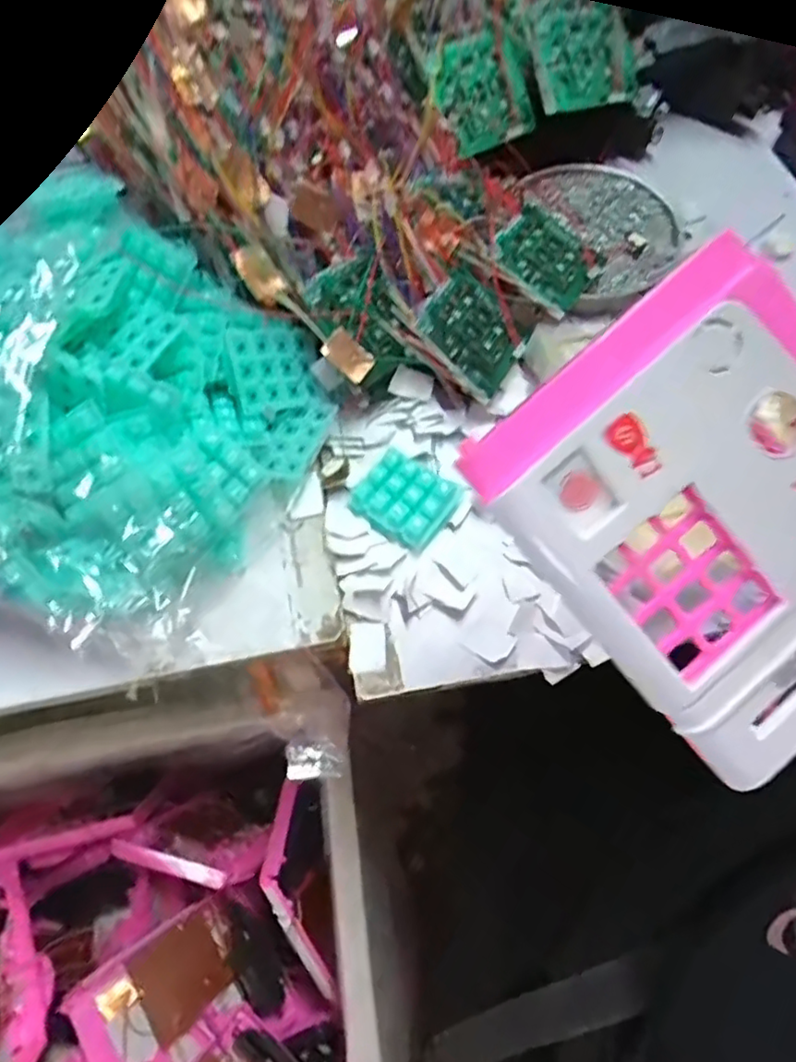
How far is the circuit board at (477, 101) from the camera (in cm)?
46.8
